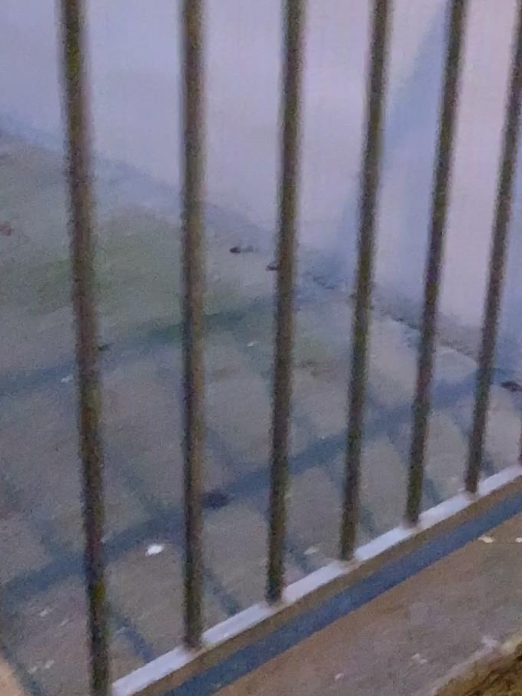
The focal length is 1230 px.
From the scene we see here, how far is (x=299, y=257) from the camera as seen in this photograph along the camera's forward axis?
1909 mm

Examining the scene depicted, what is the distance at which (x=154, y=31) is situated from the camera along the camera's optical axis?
272 centimetres

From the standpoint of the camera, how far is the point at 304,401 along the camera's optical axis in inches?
70.0

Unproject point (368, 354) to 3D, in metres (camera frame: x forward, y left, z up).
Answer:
(1.94, -0.17, -0.01)

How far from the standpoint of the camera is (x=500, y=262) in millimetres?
1935

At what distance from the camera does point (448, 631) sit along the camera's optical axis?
1.59 m

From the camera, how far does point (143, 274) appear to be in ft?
7.90

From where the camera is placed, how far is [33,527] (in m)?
1.72

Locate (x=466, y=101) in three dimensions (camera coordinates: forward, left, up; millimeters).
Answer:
(1929, -326, 393)

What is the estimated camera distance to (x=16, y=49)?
2.95m

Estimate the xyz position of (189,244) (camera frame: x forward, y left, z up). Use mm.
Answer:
(1092, 63, 91)

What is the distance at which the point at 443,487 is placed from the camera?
6.21 ft
